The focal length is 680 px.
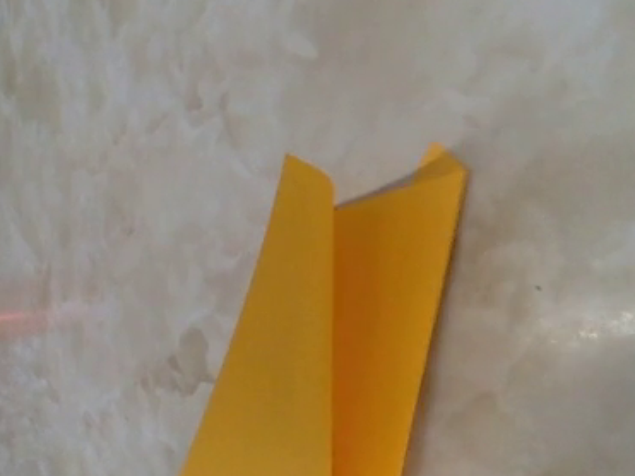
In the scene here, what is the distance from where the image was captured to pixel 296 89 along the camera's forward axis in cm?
22.1

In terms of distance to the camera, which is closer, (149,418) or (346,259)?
(346,259)

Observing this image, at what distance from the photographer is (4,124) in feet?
1.549

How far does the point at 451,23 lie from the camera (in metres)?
0.173

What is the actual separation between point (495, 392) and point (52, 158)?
32.2cm

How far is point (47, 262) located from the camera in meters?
0.430

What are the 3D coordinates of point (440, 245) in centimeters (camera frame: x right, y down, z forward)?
(3.2, 0.2, 17.5)

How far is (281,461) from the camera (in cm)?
16.9

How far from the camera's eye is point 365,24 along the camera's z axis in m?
0.196

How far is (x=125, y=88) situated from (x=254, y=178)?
0.364 ft

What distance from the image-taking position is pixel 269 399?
0.538ft

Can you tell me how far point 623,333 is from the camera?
0.143m

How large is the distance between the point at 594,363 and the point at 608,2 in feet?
0.249

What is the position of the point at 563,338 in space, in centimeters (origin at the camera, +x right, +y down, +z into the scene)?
(5.6, 2.3, 15.4)

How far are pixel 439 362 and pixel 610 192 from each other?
64 millimetres

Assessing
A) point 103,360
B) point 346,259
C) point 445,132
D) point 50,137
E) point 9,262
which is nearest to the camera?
point 445,132

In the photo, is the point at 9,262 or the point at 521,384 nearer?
the point at 521,384
